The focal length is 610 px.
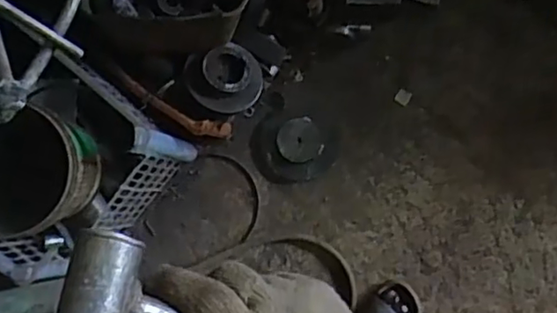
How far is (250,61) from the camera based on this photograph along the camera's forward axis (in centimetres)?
106.9

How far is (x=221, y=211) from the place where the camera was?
3.828 ft

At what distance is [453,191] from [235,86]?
441mm

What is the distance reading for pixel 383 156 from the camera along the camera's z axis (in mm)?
1131

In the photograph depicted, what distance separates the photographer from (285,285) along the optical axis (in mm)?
333

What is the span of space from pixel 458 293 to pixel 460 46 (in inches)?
18.14

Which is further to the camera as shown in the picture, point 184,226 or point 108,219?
point 184,226

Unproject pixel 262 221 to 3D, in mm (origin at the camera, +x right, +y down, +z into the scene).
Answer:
(-29, 122, 1157)

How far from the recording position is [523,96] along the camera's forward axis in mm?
1101

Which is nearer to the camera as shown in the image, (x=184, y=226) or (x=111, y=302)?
(x=111, y=302)

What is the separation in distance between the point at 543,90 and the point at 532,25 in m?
0.125

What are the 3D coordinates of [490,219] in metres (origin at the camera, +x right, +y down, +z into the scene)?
(0.389, 0.116, 1.097)

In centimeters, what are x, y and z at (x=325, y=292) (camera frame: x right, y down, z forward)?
(2.7, 7.7, 34.7)

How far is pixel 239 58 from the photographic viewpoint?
1068mm

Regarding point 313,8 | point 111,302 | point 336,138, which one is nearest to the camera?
point 111,302

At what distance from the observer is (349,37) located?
1.113 metres

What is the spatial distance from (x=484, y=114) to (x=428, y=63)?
0.471 ft

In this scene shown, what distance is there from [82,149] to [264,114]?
0.345m

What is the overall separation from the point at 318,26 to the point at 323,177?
0.280 metres

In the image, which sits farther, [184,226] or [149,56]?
[184,226]

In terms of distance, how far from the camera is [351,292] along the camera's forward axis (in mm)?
1119

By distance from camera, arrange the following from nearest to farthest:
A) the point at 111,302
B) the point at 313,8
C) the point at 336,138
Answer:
1. the point at 111,302
2. the point at 313,8
3. the point at 336,138

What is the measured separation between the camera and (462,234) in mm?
1103
